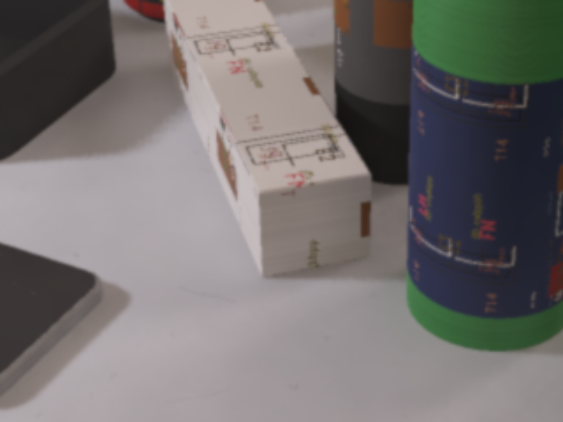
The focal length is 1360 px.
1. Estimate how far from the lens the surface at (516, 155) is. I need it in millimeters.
445
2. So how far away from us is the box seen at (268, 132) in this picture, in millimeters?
546
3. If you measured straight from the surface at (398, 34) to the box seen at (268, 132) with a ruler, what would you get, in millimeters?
66
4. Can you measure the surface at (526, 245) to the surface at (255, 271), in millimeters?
118
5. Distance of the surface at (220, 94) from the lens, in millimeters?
573
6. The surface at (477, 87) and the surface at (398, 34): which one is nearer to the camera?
surface at (477, 87)
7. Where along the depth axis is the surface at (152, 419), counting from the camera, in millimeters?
467
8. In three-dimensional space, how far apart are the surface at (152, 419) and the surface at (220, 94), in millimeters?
162
